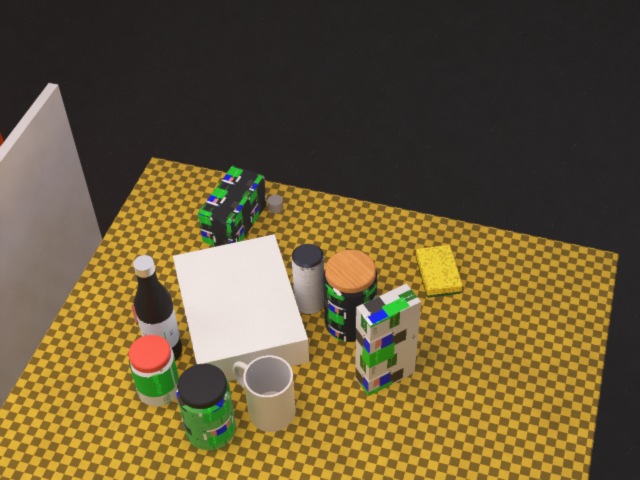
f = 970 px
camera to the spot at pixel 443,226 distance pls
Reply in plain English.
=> 1.81 meters, roughly.
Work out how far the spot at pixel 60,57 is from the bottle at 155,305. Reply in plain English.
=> Close to 2.14 meters.
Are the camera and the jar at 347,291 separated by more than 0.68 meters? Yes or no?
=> Yes.
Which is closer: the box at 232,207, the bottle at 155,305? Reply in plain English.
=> Looks like the bottle.
